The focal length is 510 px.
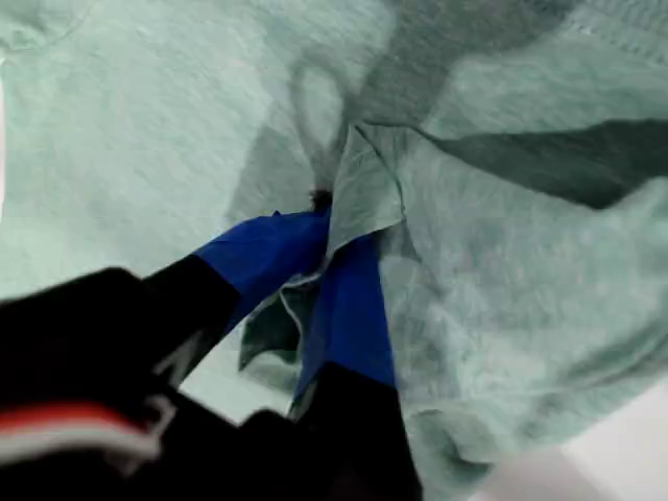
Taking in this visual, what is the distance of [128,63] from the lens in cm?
21.2

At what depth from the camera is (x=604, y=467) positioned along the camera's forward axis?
0.172 meters
